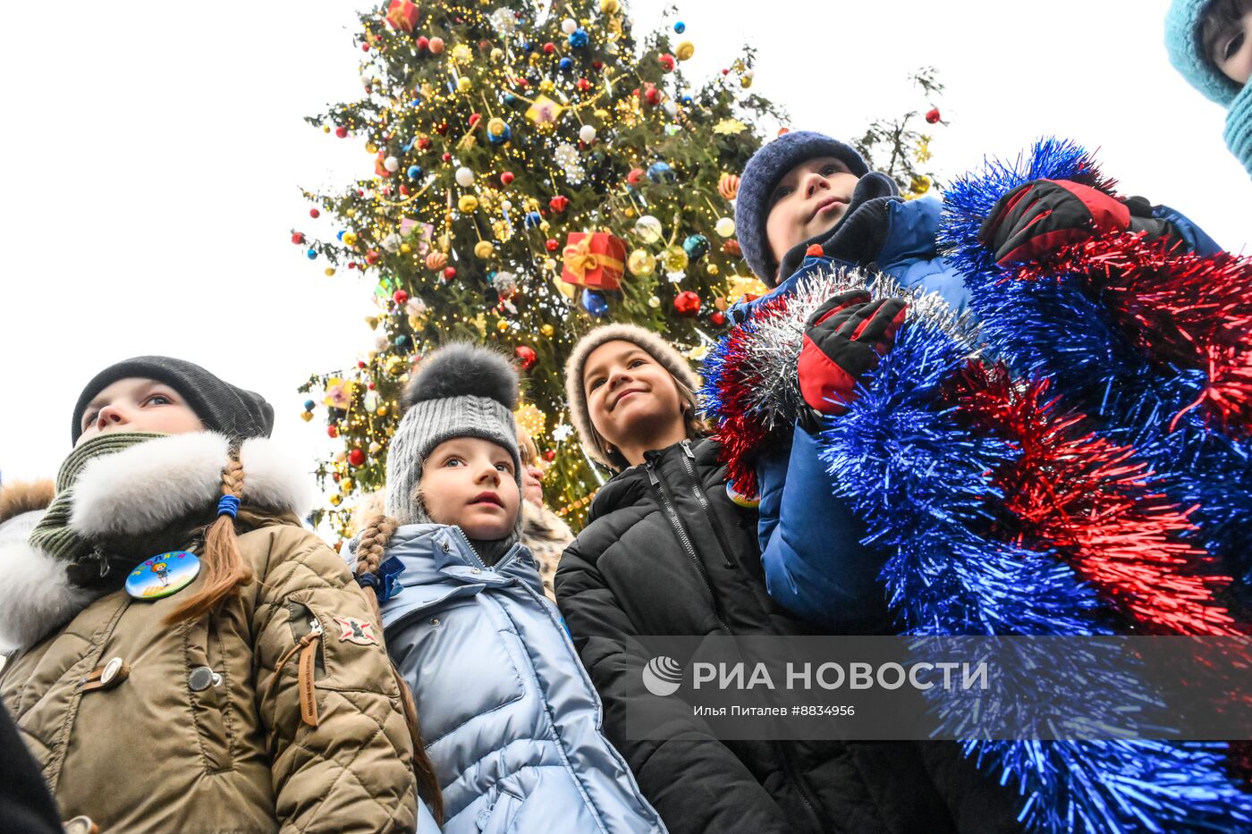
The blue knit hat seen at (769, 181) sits 108.6 centimetres from the camera.
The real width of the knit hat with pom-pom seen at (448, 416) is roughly 20.1 centimetres.
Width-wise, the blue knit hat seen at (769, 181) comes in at 18.9 centimetres.
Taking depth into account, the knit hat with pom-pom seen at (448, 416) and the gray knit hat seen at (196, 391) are 30.8 centimetres apart.
